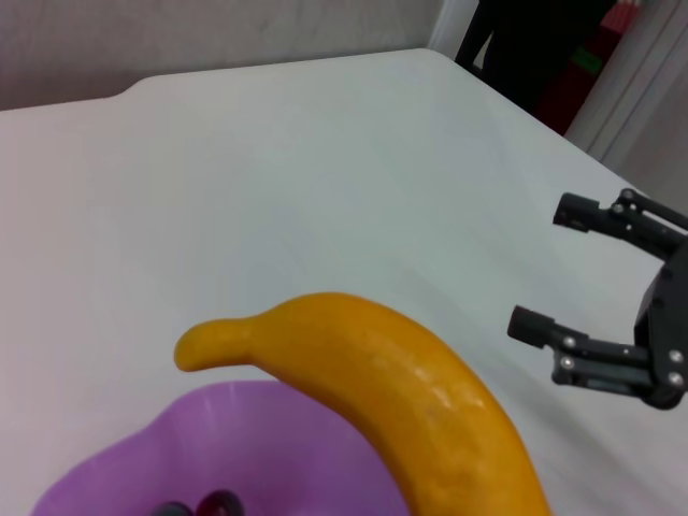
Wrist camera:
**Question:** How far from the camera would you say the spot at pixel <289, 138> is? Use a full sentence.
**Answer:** The image puts the spot at pixel <289, 138> at a depth of 53.5cm.

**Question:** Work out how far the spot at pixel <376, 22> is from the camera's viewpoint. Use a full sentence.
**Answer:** The range from the camera to the spot at pixel <376, 22> is 67.6cm.

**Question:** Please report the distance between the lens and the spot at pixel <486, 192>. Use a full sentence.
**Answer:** The estimated depth of the spot at pixel <486, 192> from the camera is 56.0cm.

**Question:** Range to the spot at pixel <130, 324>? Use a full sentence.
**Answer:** The spot at pixel <130, 324> has a depth from the camera of 35.8cm.

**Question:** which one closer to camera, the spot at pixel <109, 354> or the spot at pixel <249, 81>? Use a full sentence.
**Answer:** Between the spot at pixel <249, 81> and the spot at pixel <109, 354>, the nearer to the camera turns out to be the spot at pixel <109, 354>.

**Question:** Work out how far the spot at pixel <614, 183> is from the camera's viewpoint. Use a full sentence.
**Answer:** The z-distance from the camera to the spot at pixel <614, 183> is 64.1cm.

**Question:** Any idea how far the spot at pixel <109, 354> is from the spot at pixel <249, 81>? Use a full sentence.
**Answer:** Taking depth into account, the spot at pixel <109, 354> and the spot at pixel <249, 81> are 32.3cm apart.

